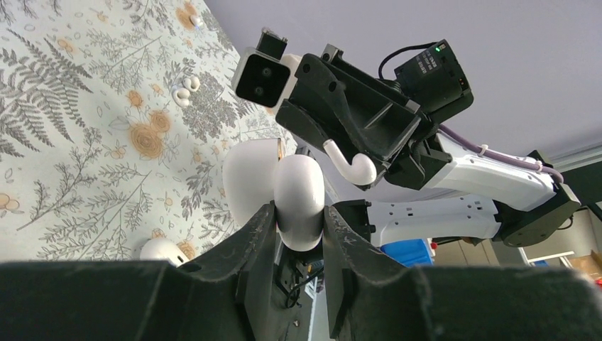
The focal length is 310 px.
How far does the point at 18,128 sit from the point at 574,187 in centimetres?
108.2

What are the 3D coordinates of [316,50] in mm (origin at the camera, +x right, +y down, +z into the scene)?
(32, -270, 665)

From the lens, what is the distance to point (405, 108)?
0.225 meters

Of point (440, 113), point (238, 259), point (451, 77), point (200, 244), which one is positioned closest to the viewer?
point (238, 259)

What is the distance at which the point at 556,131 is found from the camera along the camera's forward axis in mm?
694

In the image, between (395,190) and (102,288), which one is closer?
(102,288)

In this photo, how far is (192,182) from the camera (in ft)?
1.317

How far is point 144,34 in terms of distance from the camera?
422mm

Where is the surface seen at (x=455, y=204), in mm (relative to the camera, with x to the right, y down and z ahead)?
(240, 49, 476)

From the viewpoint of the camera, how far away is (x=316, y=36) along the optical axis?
2.129 feet

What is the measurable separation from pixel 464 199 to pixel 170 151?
0.440m

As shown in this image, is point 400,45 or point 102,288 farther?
point 400,45

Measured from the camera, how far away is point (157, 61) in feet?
1.396

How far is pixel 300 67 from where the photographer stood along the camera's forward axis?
24.0 centimetres

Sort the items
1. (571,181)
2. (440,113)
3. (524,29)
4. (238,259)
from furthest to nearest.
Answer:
(571,181) → (524,29) → (440,113) → (238,259)

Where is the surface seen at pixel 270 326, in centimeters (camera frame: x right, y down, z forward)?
(-4.4, 21.5, 42.7)

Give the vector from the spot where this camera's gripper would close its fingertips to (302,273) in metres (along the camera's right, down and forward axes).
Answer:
(0.002, 0.155, 0.380)

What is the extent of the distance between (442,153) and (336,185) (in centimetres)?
52.2

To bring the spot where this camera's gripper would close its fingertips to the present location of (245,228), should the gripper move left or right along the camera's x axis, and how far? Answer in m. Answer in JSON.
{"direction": "left", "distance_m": 0.018}

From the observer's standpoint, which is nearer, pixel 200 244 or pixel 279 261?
pixel 200 244

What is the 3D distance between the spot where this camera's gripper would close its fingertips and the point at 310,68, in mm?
131

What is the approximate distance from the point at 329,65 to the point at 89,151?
0.805 ft

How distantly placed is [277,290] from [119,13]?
0.447m

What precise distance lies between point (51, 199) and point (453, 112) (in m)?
0.381

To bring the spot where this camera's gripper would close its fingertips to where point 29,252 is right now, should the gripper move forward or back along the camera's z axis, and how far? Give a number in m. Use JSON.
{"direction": "forward", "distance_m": 0.079}

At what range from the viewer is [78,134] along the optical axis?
0.961 ft

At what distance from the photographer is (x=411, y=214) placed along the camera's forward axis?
479mm
